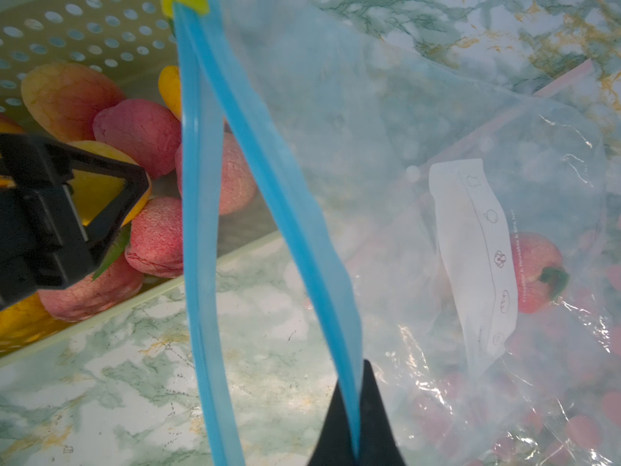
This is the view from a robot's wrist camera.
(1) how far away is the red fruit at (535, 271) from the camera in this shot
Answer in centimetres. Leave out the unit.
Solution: 25.1
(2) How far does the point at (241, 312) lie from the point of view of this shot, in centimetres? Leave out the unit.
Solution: 27.5
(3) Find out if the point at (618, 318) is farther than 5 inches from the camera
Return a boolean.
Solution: true
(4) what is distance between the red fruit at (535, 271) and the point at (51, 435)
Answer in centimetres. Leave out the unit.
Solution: 49.6
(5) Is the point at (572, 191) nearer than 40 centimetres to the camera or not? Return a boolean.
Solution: true
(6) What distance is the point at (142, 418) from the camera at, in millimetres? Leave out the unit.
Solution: 276
